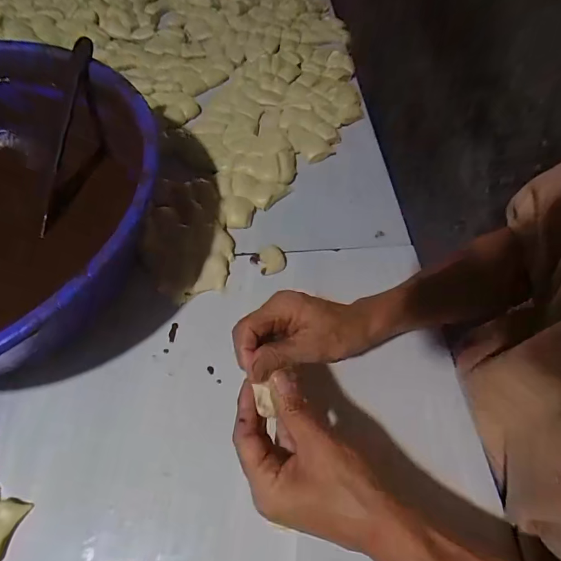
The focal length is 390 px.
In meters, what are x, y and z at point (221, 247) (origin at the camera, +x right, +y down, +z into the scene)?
(-0.074, -0.042, 0.487)

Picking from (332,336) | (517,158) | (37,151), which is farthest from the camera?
(517,158)

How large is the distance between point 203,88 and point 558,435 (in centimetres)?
66.0

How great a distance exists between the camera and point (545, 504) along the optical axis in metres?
0.30

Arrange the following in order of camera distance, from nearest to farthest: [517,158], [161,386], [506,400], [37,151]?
[506,400], [161,386], [37,151], [517,158]

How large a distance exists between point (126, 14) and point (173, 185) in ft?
1.47

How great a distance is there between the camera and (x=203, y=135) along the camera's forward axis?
584 millimetres

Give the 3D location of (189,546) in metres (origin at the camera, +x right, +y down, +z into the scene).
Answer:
(-0.083, 0.239, 0.362)

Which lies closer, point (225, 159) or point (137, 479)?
point (137, 479)

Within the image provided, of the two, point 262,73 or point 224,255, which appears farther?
point 262,73

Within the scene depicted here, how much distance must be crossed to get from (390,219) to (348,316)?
34.1 centimetres

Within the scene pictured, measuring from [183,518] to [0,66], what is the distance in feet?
1.82

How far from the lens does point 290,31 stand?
749 mm

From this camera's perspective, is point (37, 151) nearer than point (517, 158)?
Yes

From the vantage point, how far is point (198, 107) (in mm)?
628

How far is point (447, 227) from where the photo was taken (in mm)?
1002

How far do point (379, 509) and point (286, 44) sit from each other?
0.76 m

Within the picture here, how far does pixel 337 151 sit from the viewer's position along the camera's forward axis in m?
0.59

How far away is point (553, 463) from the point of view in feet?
1.00

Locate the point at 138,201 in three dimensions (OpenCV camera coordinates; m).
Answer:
(-0.130, -0.073, 0.349)

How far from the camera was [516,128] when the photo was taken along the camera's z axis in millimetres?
742

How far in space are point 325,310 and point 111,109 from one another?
0.39 m

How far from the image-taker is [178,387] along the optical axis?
43.0 centimetres
